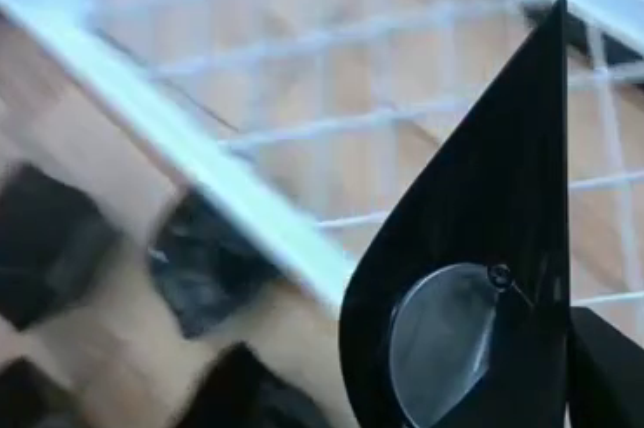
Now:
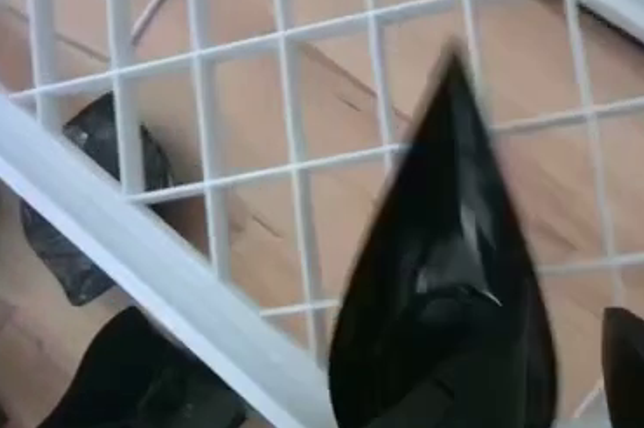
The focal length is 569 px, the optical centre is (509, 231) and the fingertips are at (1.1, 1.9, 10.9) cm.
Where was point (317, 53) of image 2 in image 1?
[421, 131]
